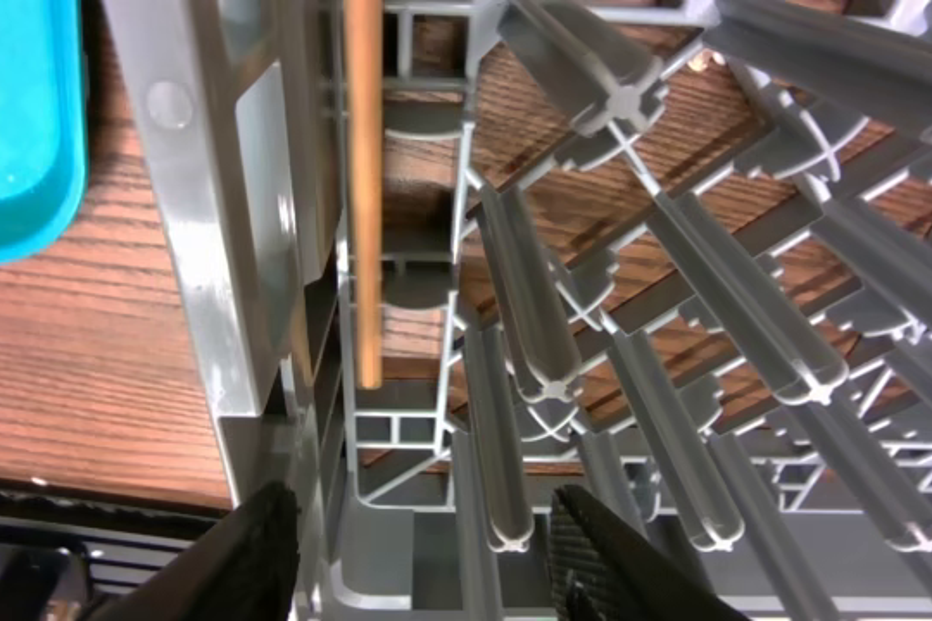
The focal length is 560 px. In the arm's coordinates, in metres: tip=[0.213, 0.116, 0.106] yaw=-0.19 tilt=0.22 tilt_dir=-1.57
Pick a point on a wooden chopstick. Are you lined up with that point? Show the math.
Wooden chopstick: pixel (365, 190)
Where the gripper would land: (409, 219)
Gap right in the image ≈ -0.012 m
Gap up in the image ≈ 0.022 m
Image right, in the arm's axes = (cos(yaw), sin(yaw)) = (cos(-0.19), sin(-0.19)) = (0.982, -0.189)
Image up, in the arm's axes = (-sin(yaw), cos(yaw)) = (0.189, 0.982)
Move = gap right * image right + gap up * image up = -0.012 * (0.982, -0.189) + 0.022 * (0.189, 0.982) = (-0.008, 0.024) m
New position = tip + move = (0.213, 0.116) + (-0.008, 0.024) = (0.205, 0.140) m
Distance to move = sqrt((-0.008)^2 + 0.024^2) = 0.025 m
Lined up (within 0.02 m)? 0.025 >= 0.02, so no
